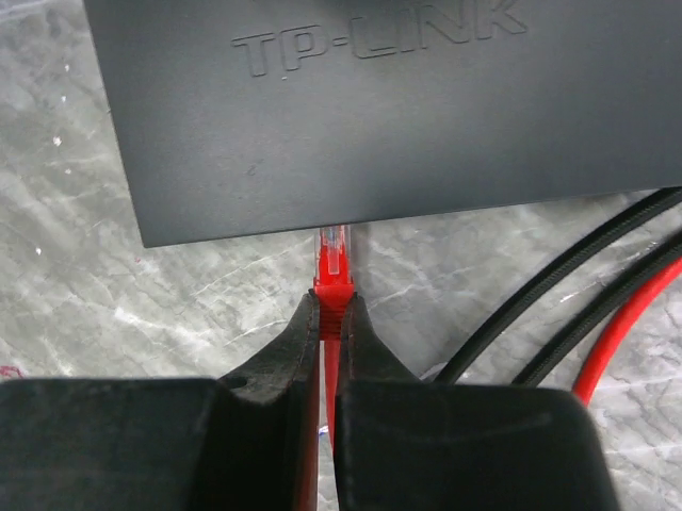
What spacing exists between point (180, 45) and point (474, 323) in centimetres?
13.0

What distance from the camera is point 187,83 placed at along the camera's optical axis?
0.382 feet

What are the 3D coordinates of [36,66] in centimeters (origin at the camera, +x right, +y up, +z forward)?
(-11.0, 6.6, 14.6)

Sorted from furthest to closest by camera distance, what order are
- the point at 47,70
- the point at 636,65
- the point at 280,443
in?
the point at 47,70 → the point at 636,65 → the point at 280,443

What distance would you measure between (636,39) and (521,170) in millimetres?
41

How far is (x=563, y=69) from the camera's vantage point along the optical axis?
0.107 m

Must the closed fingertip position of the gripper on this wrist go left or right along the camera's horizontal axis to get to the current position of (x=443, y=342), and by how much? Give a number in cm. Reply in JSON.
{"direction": "right", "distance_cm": 4.0}

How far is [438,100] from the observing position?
0.366ft

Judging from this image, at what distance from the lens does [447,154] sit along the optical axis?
11.5 centimetres

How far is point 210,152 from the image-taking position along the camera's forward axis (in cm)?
11.9

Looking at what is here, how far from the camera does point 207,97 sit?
0.116 meters

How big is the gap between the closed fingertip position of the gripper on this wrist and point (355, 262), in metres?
0.017

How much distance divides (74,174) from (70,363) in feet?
0.262

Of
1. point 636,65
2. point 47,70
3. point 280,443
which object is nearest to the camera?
point 280,443

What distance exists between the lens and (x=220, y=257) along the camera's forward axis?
156mm

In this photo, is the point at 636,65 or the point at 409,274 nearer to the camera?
the point at 636,65

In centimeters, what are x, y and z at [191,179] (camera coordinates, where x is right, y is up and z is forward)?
(-4.6, 2.1, 12.1)

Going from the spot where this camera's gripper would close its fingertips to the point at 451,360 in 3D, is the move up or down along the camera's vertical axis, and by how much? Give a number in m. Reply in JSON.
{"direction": "down", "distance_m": 0.021}

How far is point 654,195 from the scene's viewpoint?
0.136m

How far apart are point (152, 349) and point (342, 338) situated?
10.3 cm

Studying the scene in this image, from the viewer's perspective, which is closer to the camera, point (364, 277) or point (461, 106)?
point (461, 106)

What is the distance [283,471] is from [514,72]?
105 millimetres

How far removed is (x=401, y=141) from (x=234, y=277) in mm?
82

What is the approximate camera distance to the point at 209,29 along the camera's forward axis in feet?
0.371

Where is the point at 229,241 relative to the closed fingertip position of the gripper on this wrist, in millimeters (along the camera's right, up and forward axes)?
(-39, 23, 5)

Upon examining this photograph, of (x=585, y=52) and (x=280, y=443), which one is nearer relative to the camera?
(x=280, y=443)

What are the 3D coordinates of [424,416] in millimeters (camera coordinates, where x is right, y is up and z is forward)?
(6, -13, 32)
